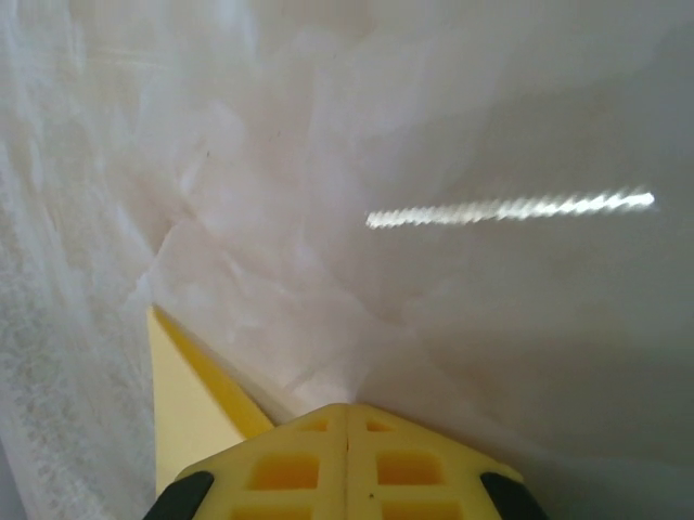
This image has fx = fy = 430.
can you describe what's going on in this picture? a yellow gripper with square cutouts pokes in from the bottom, over a shiny beige, marble-look surface. a pointed yellow piece with a paler face sits just to the left of it. the rest of the surface is mostly empty apart from a shiny reflection on the right.
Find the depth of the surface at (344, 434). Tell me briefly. Around 0.075 metres.
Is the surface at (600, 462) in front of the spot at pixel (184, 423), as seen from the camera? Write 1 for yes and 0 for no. 1
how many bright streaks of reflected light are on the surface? just one
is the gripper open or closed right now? it's closed, with the two fingers touching.
